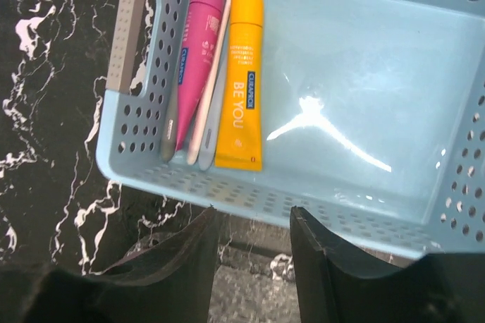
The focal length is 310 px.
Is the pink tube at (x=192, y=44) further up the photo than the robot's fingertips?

yes

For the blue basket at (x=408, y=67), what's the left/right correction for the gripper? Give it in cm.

14.4 cm to the right

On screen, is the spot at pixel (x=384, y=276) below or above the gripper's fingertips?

below

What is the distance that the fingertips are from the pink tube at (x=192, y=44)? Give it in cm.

17.3 cm

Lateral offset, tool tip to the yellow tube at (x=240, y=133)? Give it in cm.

0.7 cm to the left

